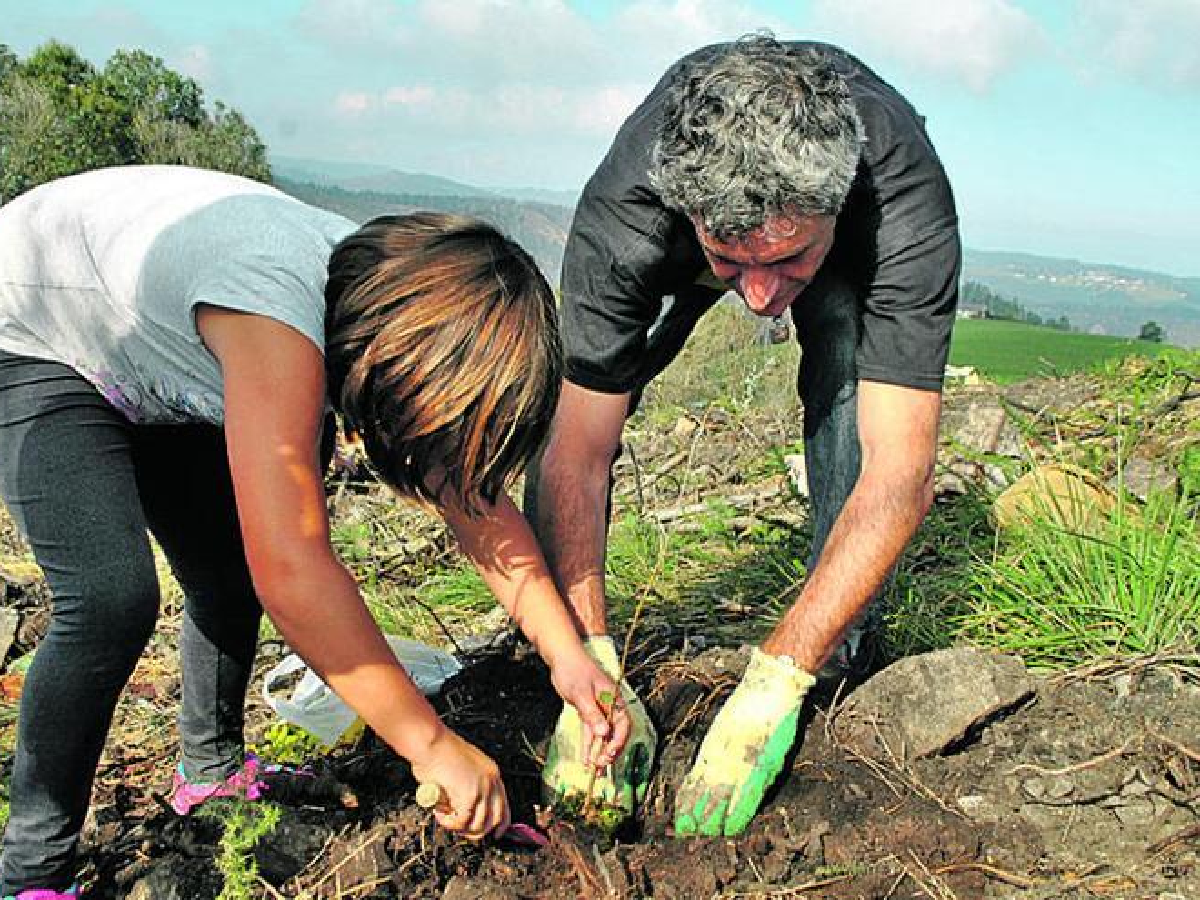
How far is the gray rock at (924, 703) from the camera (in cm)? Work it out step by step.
Edge pixels: (865, 750), (1013, 656)
Real span: about 35.7 cm
Span in the image = sqrt((1013 - 865)^2 + (750 - 656)^2) = 175 px
Focal length: about 1110 px
Distance = focal length * real span / span in the image = 1110 * 35.7 / 175 = 226.4 cm
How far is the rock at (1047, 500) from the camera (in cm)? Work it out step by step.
Edge pixels: (993, 500), (1118, 502)
Real span: about 36.7 cm
Span in the image = sqrt((1118 - 993)^2 + (502 - 500)^2) = 125 px
Distance = focal length * real span / span in the image = 1110 * 36.7 / 125 = 325.9 cm
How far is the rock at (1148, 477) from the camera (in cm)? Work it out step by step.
Edge pixels: (1108, 483), (1178, 483)
Real span: about 22.9 cm
Span in the image = 1178 - 1108 = 70 px
Distance = focal length * real span / span in the image = 1110 * 22.9 / 70 = 363.1 cm
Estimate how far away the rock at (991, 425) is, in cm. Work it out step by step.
Edge pixels: (951, 438), (1020, 438)
Real span: about 26.5 cm
Span in the image = 1020 - 951 = 69 px
Distance = focal length * real span / span in the image = 1110 * 26.5 / 69 = 426.3 cm
